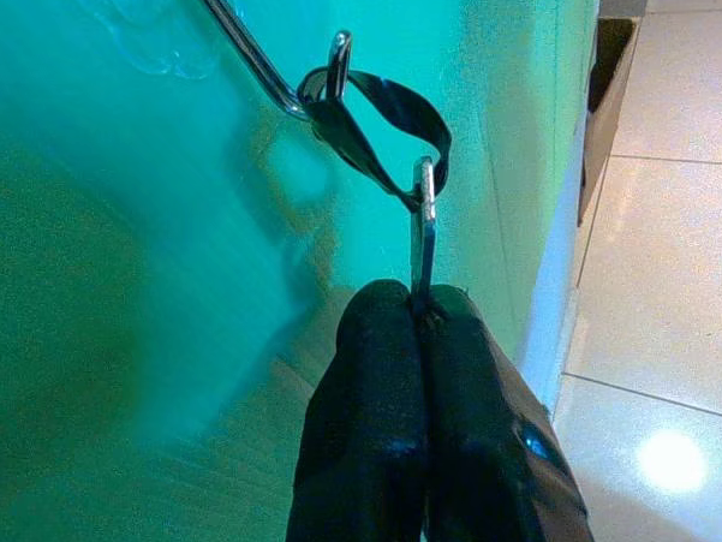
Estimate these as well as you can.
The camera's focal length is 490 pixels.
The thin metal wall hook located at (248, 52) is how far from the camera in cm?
7.4 centimeters
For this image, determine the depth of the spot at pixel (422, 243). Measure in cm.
8.7 centimeters
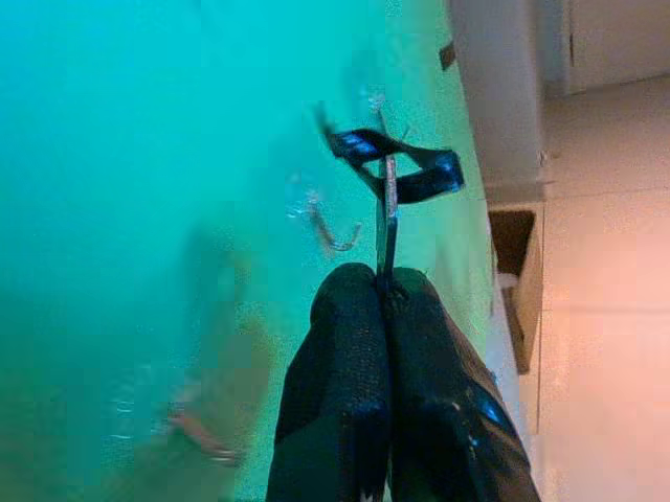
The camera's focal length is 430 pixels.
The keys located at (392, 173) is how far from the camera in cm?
9.6 centimeters
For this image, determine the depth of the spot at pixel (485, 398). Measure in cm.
6.2 centimeters
